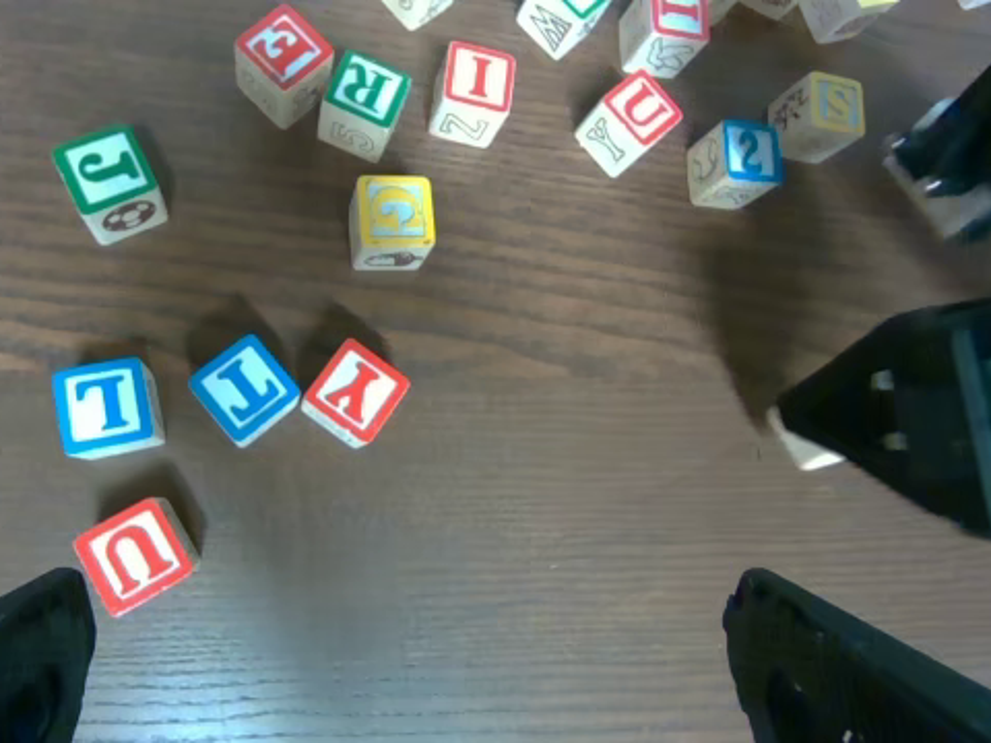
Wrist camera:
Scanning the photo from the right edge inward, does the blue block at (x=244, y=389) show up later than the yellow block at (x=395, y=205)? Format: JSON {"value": "yes"}
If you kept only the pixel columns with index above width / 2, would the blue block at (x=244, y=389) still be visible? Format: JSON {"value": "no"}
